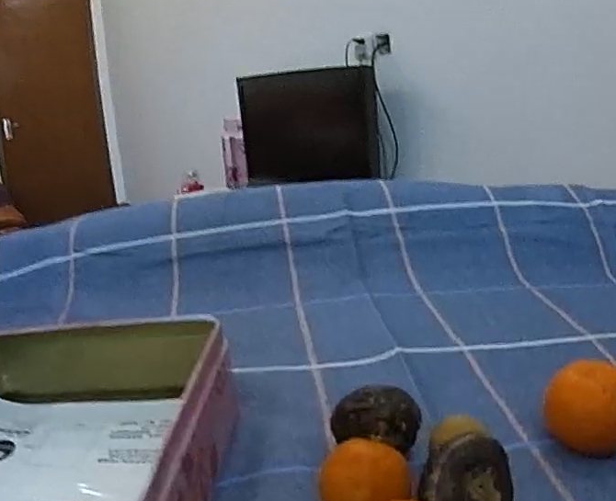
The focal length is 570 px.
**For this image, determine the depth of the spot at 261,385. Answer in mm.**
290 millimeters

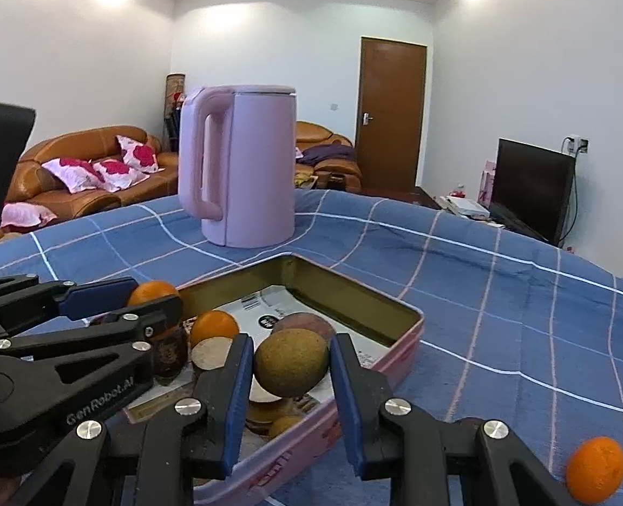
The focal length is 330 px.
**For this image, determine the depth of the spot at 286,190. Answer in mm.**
445 millimeters

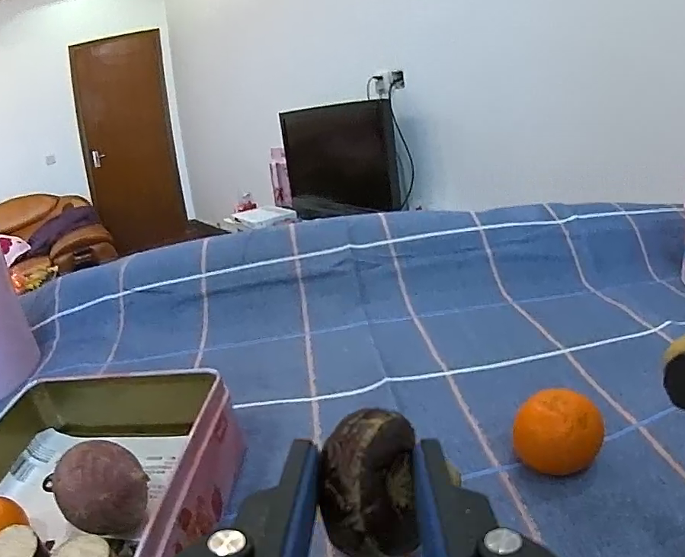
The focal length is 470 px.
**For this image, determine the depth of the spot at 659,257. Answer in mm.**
418 millimeters

